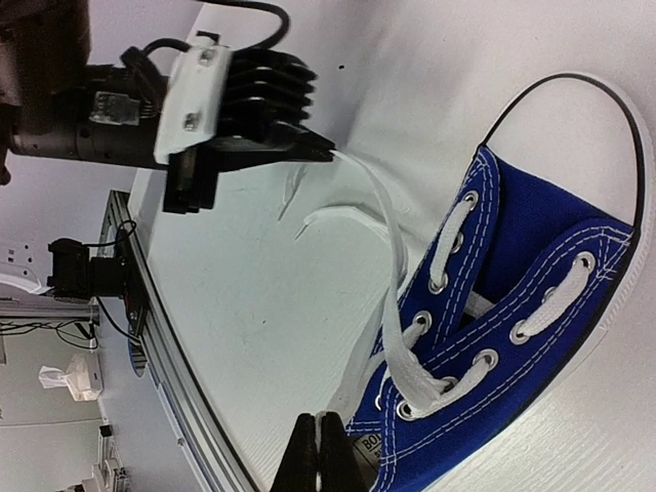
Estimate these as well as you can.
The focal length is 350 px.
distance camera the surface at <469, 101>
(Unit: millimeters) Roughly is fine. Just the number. 171
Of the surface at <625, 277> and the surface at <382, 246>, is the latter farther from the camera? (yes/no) Yes
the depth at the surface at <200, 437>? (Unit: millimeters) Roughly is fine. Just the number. 330
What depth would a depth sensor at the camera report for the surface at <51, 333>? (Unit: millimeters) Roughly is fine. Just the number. 695
